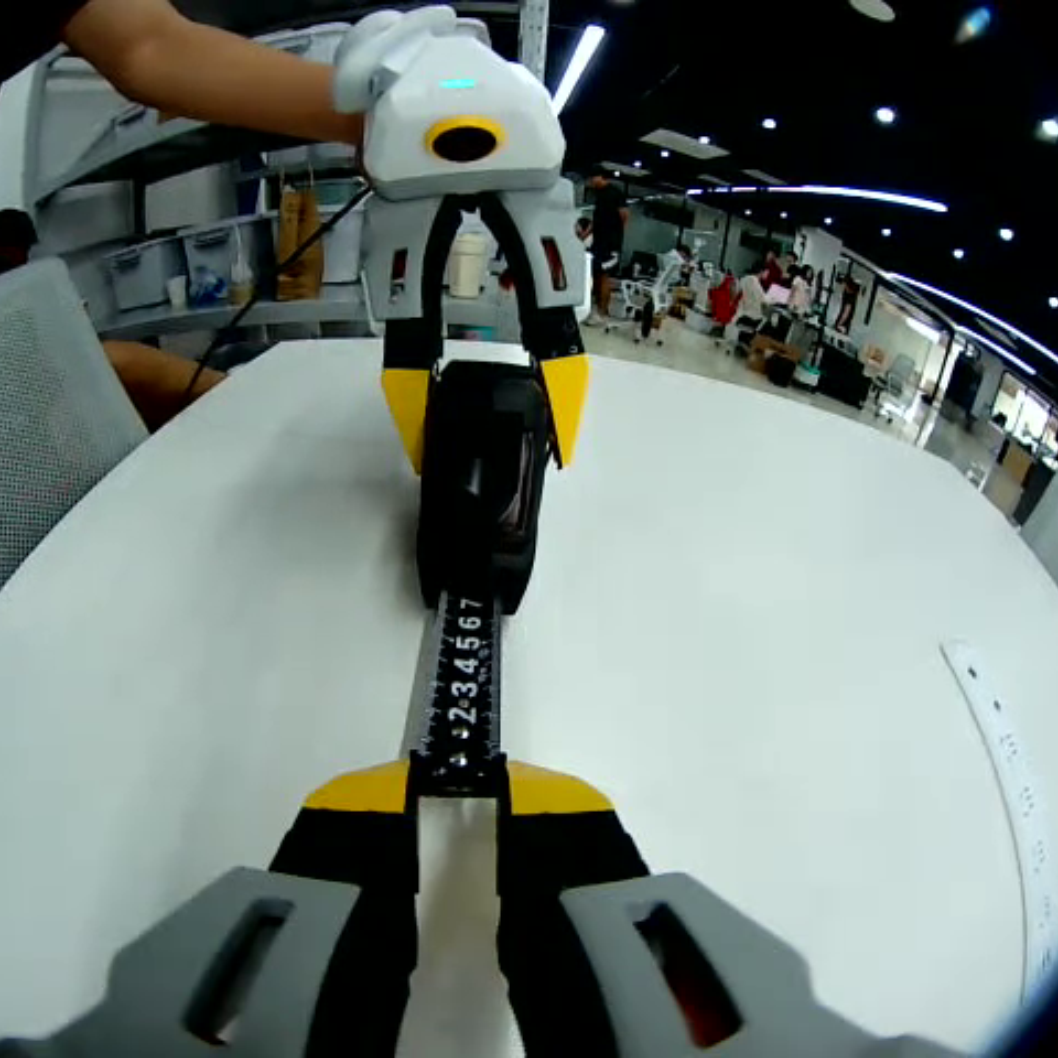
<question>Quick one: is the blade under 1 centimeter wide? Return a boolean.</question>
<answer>False</answer>
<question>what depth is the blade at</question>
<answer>The depth of the blade is 12.2 centimeters.</answer>
